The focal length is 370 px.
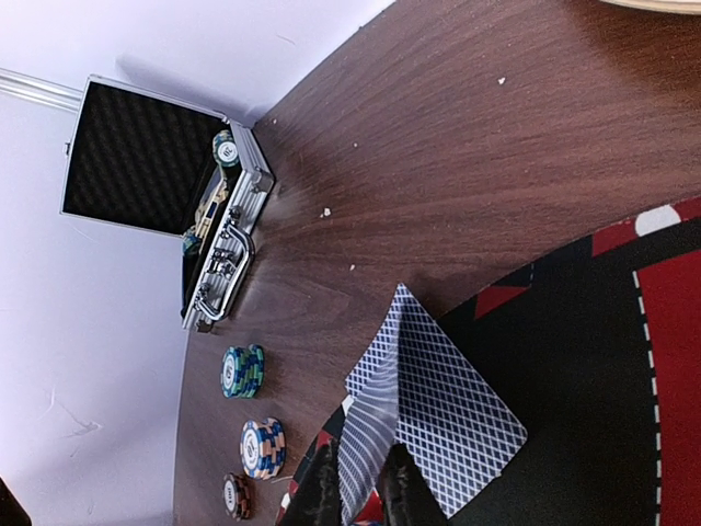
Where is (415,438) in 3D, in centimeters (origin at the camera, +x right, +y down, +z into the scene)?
(2.4, 7.1, 13.4)

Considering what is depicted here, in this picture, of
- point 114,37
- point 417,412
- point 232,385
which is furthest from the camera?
point 114,37

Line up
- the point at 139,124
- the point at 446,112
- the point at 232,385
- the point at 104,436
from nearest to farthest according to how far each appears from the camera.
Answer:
the point at 446,112
the point at 232,385
the point at 139,124
the point at 104,436

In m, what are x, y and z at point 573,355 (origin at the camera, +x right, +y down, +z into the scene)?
(0.065, 0.029, 0.095)

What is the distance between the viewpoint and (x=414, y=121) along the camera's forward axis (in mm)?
190

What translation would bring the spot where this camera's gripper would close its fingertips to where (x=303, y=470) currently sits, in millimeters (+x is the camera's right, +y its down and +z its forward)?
(-32, 67, 97)

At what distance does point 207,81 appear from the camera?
401mm

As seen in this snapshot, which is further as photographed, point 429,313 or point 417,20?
point 417,20

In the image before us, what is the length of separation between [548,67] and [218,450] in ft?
1.29

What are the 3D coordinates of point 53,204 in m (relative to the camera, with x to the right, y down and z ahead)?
(-0.468, -0.086, 0.438)

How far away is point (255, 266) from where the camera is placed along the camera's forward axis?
0.33 m

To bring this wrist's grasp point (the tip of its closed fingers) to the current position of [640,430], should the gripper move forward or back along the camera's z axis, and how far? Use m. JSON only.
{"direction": "back", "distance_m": 0.020}

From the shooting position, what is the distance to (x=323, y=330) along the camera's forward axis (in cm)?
21.3

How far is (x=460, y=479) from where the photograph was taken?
111mm

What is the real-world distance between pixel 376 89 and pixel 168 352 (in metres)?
0.51

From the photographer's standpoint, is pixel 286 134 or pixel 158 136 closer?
pixel 286 134

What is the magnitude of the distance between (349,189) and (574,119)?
0.465 feet

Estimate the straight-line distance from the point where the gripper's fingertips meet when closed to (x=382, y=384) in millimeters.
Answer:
51

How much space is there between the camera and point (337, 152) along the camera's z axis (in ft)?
0.83

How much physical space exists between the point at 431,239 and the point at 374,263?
39 mm

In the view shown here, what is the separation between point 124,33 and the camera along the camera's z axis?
30.6 centimetres

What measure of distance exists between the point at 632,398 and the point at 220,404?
347 mm

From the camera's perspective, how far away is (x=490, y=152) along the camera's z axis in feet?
0.47

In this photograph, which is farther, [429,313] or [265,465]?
[265,465]

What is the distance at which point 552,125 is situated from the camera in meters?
0.12

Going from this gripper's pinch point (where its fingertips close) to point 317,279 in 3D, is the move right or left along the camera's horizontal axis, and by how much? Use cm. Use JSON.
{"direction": "left", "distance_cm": 2.6}

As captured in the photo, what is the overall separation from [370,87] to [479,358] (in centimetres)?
19.6
